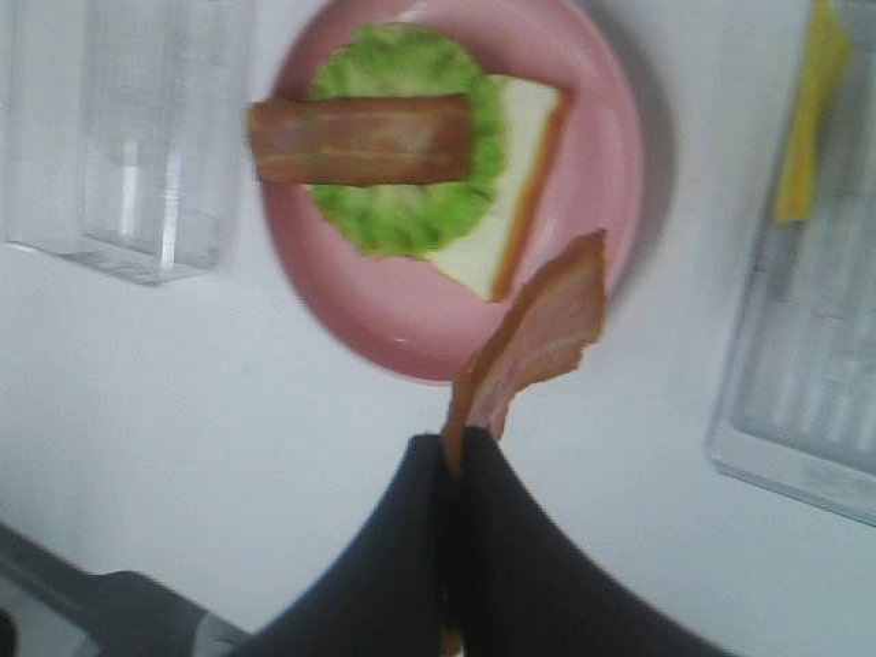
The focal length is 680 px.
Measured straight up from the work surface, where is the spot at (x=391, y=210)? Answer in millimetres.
The spot at (x=391, y=210) is 29 mm above the work surface.
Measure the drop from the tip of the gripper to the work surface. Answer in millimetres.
To bring its tips level with the work surface, the hand must descend 234 mm.
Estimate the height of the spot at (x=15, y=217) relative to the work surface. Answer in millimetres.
The spot at (x=15, y=217) is 26 mm above the work surface.
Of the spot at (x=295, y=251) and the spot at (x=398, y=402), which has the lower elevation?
The one that's lower is the spot at (x=398, y=402).
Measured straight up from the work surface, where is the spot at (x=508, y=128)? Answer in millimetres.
The spot at (x=508, y=128) is 26 mm above the work surface.
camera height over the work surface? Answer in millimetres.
The camera is 341 mm above the work surface.
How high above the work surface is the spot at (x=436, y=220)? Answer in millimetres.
Relative to the work surface, the height of the spot at (x=436, y=220) is 28 mm.
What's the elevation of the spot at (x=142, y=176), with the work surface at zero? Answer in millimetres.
Measured up from the work surface, the spot at (x=142, y=176) is at 0 mm.
